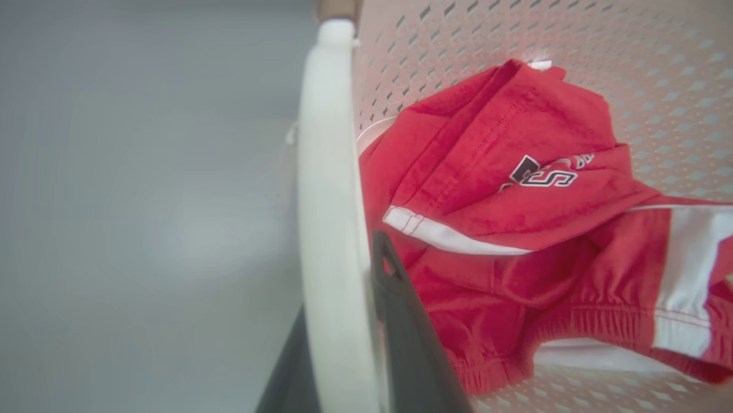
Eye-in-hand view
For the spot at pixel (x=593, y=380) versus the spot at pixel (x=212, y=361), the deeper object is the spot at pixel (x=212, y=361).
Relative to the camera, the spot at pixel (x=284, y=265) sits at a depth of 21 centimetres.
Relative to the camera, the spot at pixel (x=661, y=372) sits at a depth of 15 centimetres.
